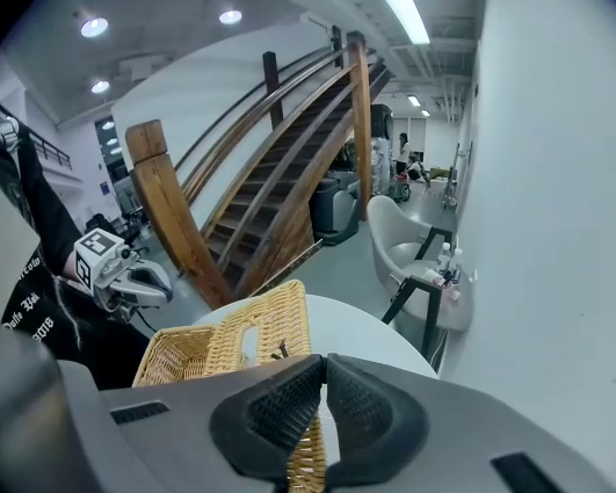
I'd like the distance from the camera to point [427, 211]. (in centimetres) Leave out the unit.
262

Calculate the distance from point [458, 353] to point [427, 211]. (in centimetres) Leave out the unit.
275

What's the distance from my viewpoint to point [311, 165], in centimetres? Leave out the unit.
160

Point [231, 266] or point [251, 128]: which one is nearer the camera?
point [231, 266]

Less than 600cm from the camera: is that where point [339, 162] is?
yes

Please tell me the depth of point [237, 130] as seen from the camera. (in centimetres) Leave out the unit.
91

